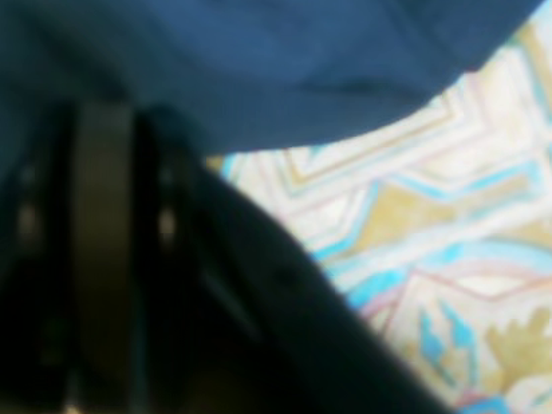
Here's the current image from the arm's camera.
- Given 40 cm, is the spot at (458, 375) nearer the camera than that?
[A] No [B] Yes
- B
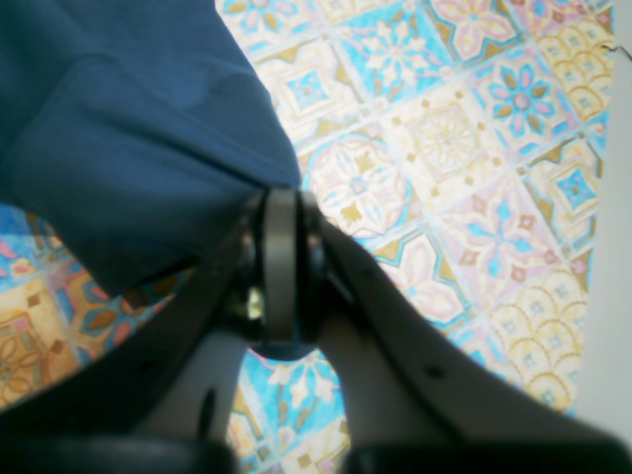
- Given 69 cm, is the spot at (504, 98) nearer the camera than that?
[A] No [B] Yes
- B
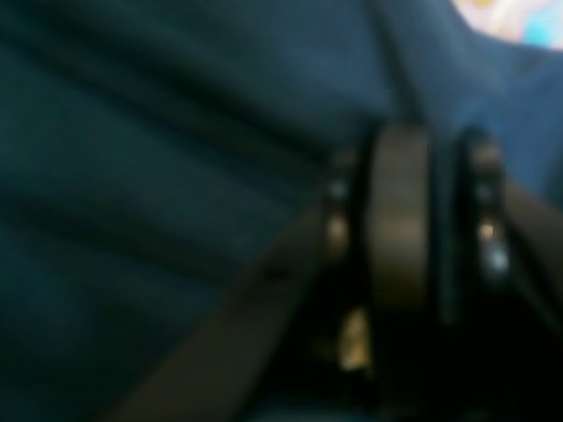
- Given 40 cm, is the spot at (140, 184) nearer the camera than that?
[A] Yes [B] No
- A
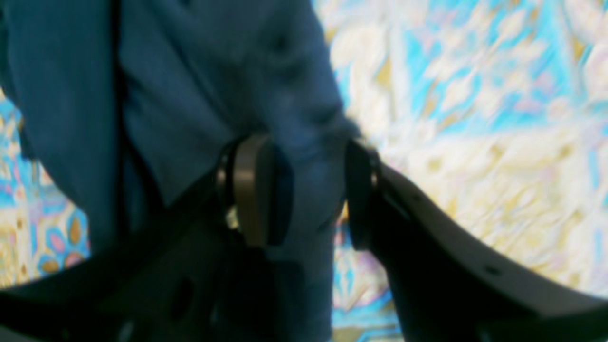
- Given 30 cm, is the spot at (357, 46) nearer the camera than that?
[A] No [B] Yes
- B
